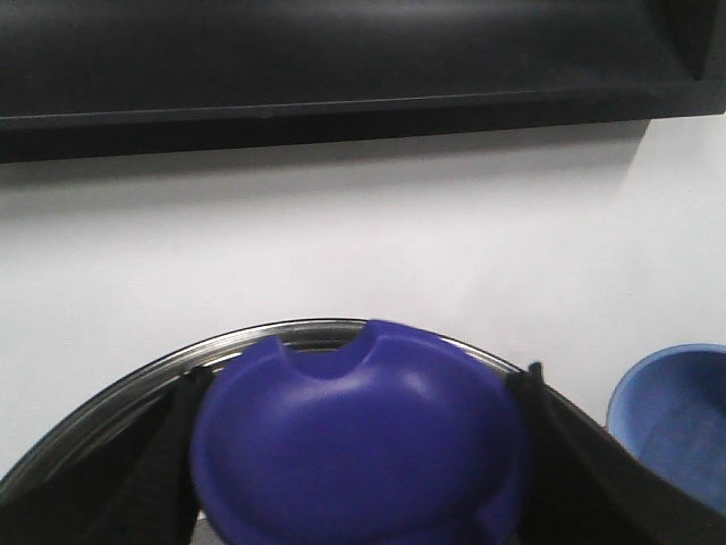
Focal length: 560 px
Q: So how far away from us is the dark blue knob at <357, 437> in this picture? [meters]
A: around 0.097 meters
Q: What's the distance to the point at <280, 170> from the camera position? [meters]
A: around 0.380 meters
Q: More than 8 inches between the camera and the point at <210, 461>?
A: no
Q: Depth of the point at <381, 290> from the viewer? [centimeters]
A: around 43.0 centimeters
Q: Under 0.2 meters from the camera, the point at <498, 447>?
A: yes
